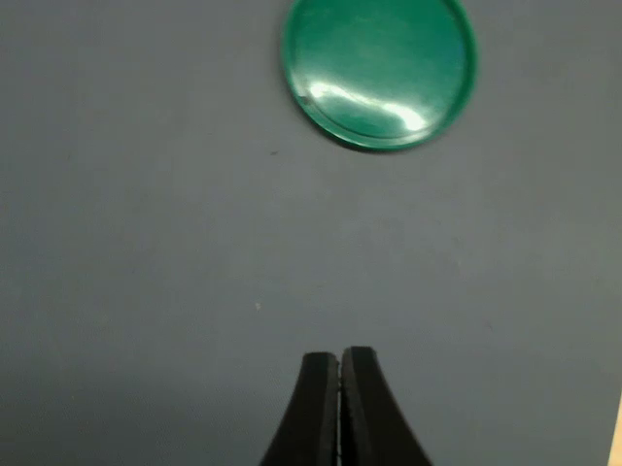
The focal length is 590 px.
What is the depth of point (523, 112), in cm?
27.5
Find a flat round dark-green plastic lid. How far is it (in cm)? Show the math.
Location: (380, 68)
Opposite edges: (286, 75), (474, 75)
Span in pixels = 474 - 286 = 188 px
Physical span ≈ 8.6 cm
Distance = focal length × physical span / span in pixels = 590 × 8.6 / 188 = 27.0 cm
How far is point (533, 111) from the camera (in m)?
0.275
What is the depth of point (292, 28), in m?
0.263
